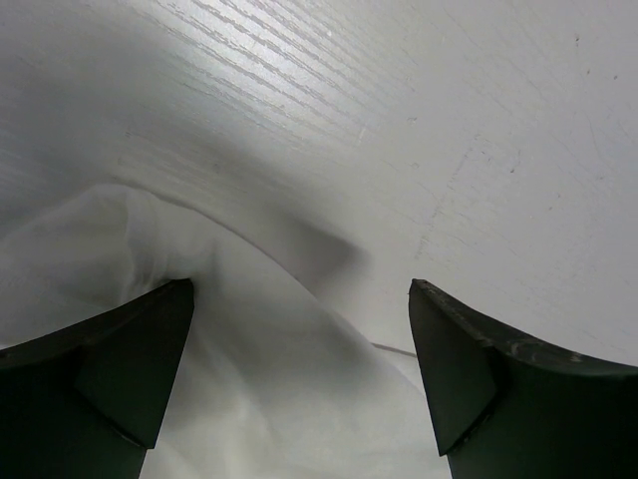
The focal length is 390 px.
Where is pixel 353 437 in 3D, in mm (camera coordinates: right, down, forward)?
(24, 111, 223)

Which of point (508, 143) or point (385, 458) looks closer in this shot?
point (508, 143)

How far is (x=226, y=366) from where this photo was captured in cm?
17.3

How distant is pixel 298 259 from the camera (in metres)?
0.166

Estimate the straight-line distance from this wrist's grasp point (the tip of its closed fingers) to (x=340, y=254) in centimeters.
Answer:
3.1

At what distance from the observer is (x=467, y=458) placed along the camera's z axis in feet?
0.303

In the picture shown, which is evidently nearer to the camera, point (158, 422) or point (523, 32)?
point (158, 422)

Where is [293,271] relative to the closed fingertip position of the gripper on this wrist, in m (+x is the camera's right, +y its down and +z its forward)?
(-0.002, -0.005, 0.018)

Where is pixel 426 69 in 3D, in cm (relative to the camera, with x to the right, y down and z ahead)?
(4.4, -6.7, 15.1)

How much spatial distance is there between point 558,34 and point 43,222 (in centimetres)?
21.3

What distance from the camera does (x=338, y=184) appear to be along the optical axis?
15.7cm

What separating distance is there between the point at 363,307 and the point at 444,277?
0.047 meters

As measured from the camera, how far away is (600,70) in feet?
0.603

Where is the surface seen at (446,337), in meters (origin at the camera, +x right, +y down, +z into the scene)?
(0.037, 0.026, 0.106)

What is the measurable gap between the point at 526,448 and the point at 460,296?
15.3 cm

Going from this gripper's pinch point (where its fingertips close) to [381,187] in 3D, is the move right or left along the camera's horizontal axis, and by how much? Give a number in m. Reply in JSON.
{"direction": "right", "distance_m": 0.035}

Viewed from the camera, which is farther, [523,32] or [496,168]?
[496,168]

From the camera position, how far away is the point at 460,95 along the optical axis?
161 mm

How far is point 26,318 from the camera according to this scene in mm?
133

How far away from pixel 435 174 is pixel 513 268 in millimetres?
90

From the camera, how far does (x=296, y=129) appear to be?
142 mm

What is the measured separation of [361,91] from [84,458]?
13.7cm

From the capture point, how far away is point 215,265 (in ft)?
0.502

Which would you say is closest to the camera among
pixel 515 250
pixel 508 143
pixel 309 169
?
pixel 309 169

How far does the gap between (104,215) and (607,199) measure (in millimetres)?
264

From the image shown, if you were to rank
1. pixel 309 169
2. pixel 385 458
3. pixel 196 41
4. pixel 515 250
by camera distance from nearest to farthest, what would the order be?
1. pixel 196 41
2. pixel 309 169
3. pixel 515 250
4. pixel 385 458

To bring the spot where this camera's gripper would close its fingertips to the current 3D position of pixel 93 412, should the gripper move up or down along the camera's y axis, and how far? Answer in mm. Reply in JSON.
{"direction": "down", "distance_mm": 20}
